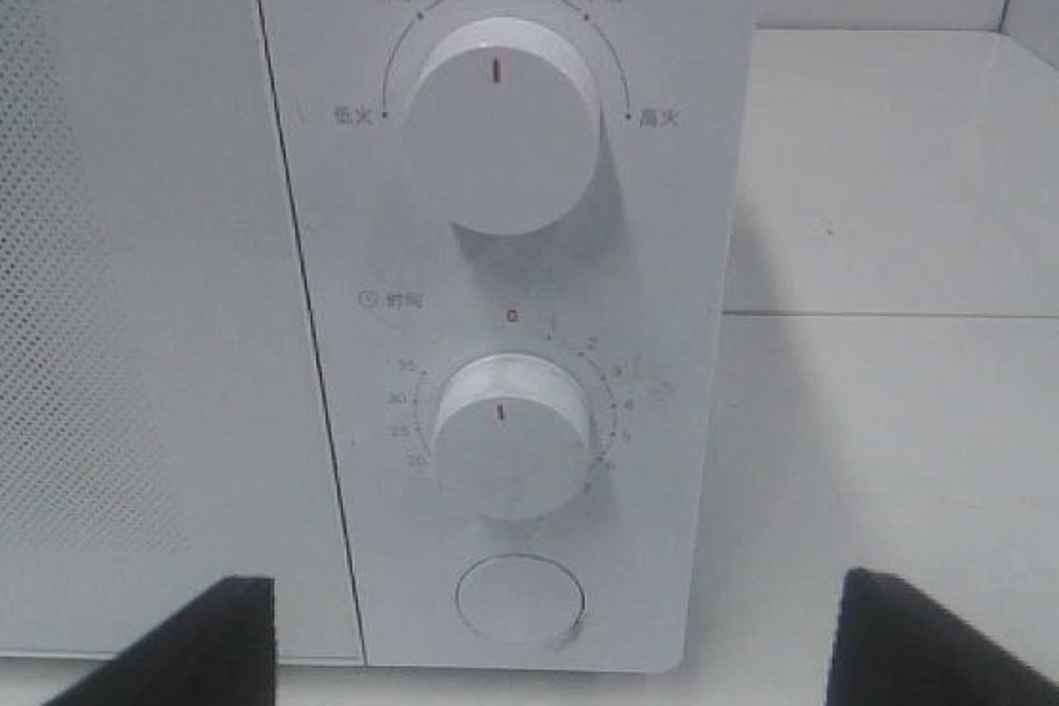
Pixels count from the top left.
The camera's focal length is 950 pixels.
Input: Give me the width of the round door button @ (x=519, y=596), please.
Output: It measures about 3.5 centimeters.
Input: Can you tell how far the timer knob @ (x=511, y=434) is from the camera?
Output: 21.6 centimeters.
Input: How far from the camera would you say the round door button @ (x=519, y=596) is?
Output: 26.2 centimeters or so.
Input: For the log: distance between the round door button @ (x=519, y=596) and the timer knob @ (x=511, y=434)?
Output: It's about 6.5 centimeters.
